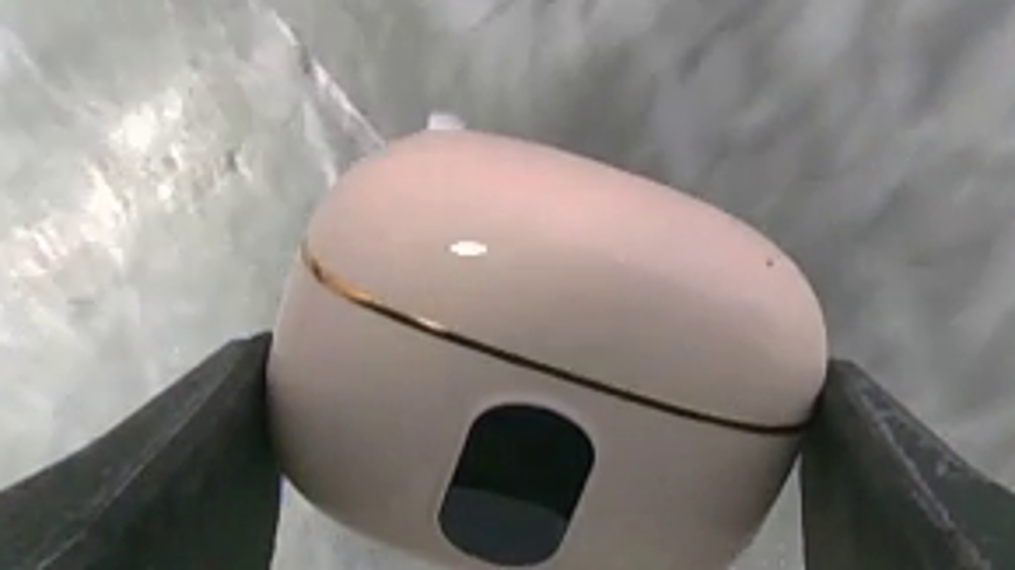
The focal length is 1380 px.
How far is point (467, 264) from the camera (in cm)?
12.3
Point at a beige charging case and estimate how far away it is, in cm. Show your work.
Pixel: (547, 368)
Opposite edges: (293, 282), (794, 461)
Span in the image = sqrt((794 - 293)^2 + (461 - 282)^2) = 532 px
Real span ≈ 5.1 cm
Distance = focal length * real span / span in the image = 1380 * 5.1 / 532 = 13.2 cm
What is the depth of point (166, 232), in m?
0.208
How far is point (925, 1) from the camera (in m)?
0.221
